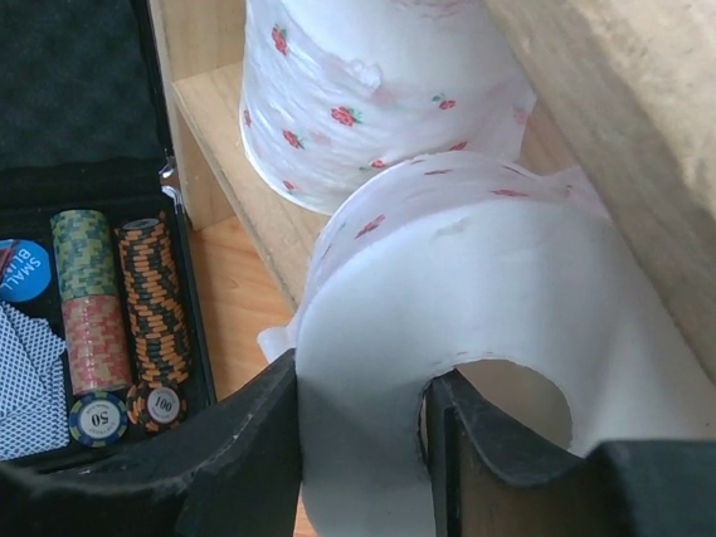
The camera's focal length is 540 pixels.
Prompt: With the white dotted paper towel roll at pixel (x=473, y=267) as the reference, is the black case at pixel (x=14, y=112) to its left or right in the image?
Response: left

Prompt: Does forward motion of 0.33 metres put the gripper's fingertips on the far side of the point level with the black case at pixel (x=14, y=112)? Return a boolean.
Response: true

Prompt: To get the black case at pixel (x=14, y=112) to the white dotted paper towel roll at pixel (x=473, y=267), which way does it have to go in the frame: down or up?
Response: down

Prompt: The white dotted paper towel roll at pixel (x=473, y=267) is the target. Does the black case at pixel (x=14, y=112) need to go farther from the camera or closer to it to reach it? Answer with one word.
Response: closer

